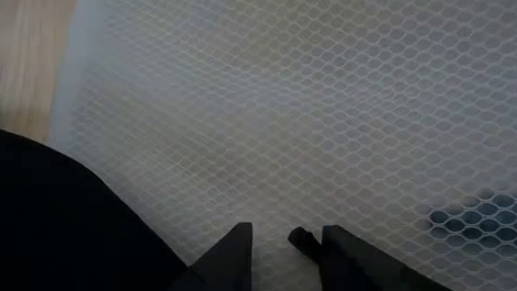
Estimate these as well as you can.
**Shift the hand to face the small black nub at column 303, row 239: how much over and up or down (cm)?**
Right 0.8 centimetres; down 0.0 centimetres

